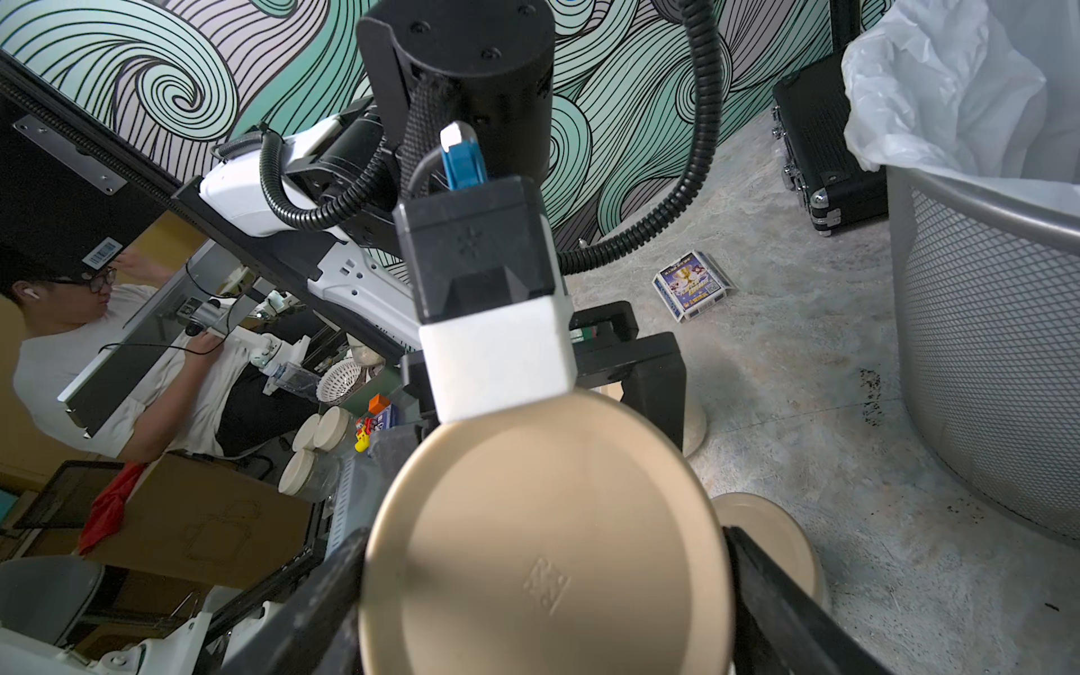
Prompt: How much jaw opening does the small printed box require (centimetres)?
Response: 8.9 cm.

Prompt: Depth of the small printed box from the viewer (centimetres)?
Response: 54.2 cm.

